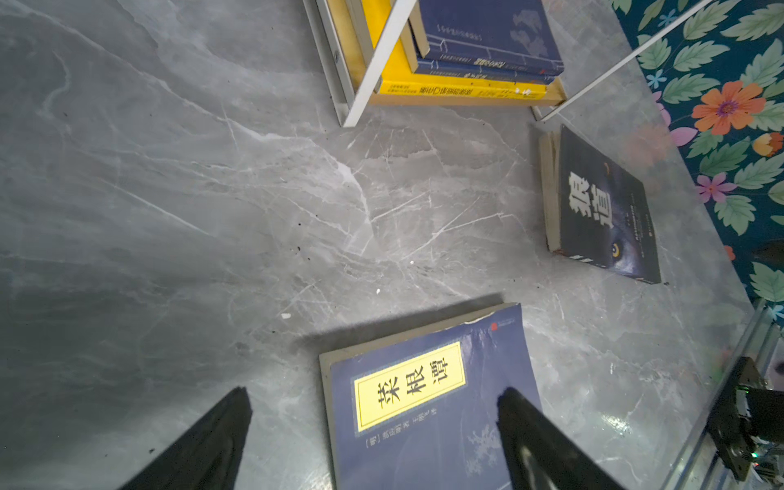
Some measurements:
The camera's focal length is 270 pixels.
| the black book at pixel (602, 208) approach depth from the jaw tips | 27 centimetres |
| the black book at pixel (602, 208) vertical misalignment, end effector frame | 3 centimetres down |
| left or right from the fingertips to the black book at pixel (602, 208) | Right |
